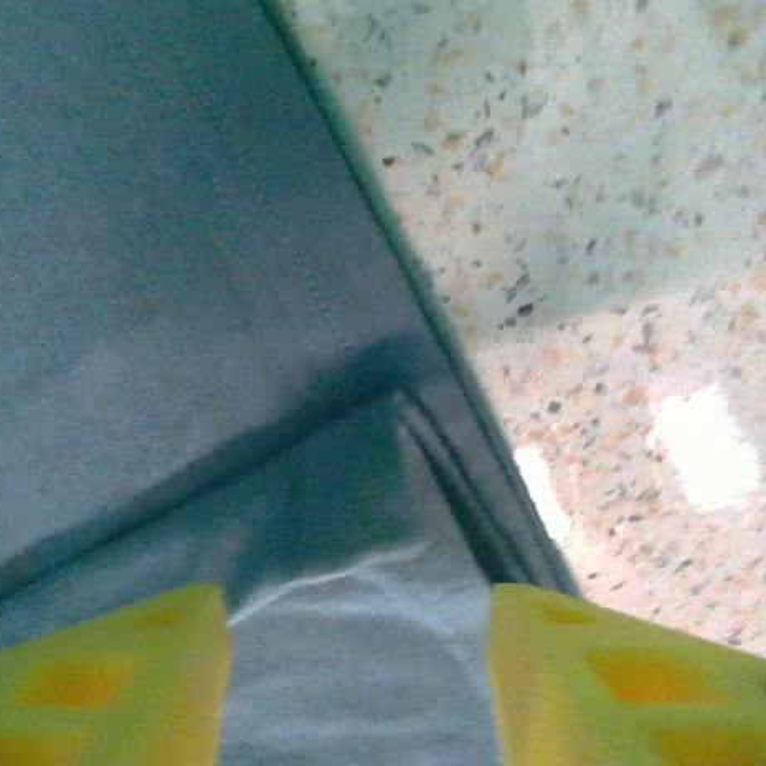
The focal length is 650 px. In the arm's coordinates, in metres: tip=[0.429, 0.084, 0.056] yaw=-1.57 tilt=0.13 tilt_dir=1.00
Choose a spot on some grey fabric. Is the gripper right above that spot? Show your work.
Grey fabric: at (335, 547)
Where the gripper would land: (374, 492)
Gap right in the picture ≈ -0.008 m
Gap up in the picture ≈ -0.012 m
Picture right, in the arm's axes = (cos(yaw), sin(yaw)) = (cos(-1.57), sin(-1.57)) = (0.001, -1.000)
Picture up, in the arm's axes = (-sin(yaw), cos(yaw)) = (1.000, 0.001)
Move = gap right × picture right + gap up × picture up = -0.008 × (0.001, -1.000) + (-0.012) × (1.000, 0.001) = (-0.012, 0.008) m
New position = tip + move = (0.429, 0.084) + (-0.012, 0.008) = (0.417, 0.092) m
Distance to move = √((-0.012)² + 0.008²) = 0.014 m
Lined up (within 0.02 m)? 0.014 < 0.02, so yes
